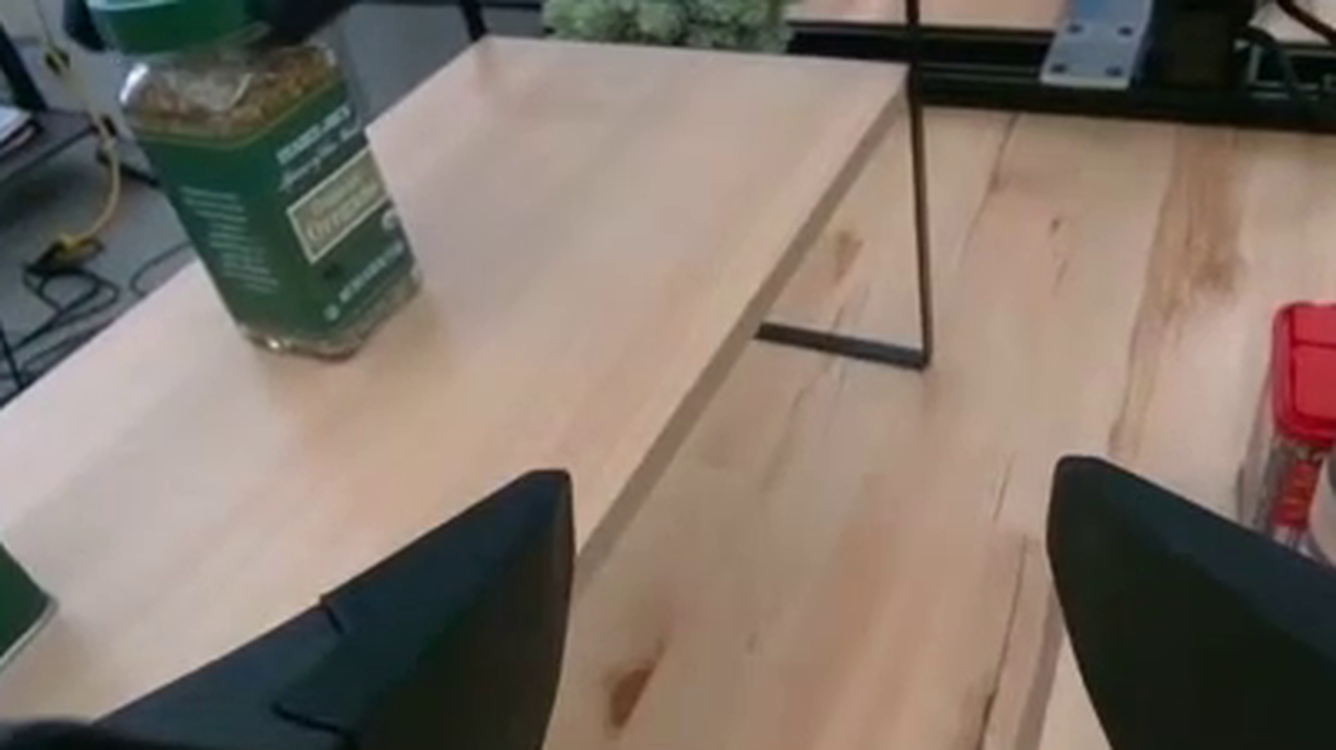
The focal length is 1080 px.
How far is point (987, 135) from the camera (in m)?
0.638
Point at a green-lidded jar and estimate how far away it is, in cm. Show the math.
Location: (238, 111)
Opposite edges: (168, 194), (347, 104)
Apparent span = √((347 − 168)² + (194 − 104)²) = 200 px
Actual span ≈ 5.1 cm
Depth = focal length × actual span ÷ apparent span = 1080 × 5.1 ÷ 200 = 27.5 cm
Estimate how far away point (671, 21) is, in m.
0.585
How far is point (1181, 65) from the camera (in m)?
0.603
